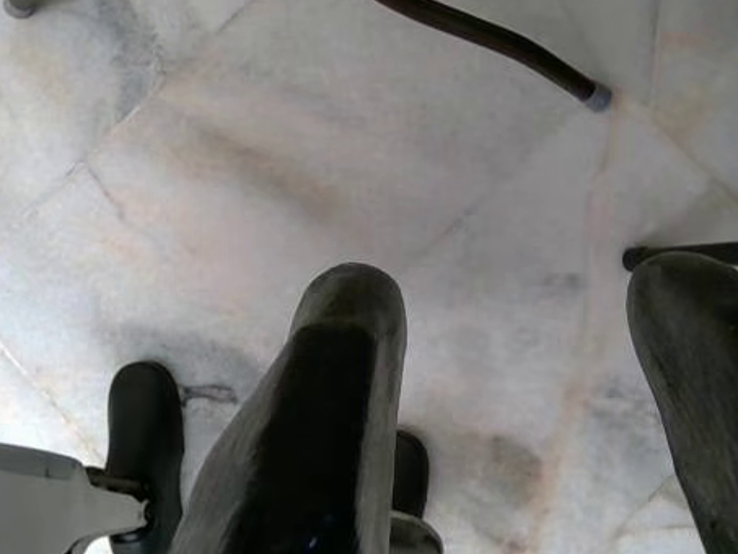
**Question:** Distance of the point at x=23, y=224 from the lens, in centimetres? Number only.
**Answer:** 71.5

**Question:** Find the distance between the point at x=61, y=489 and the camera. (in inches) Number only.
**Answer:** 17.6

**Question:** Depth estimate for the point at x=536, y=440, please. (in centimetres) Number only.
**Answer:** 63.0

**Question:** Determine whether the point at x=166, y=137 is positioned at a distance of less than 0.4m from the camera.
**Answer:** no

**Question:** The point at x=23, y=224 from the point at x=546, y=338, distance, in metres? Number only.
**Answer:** 0.552

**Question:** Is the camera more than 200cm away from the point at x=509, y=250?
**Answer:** no

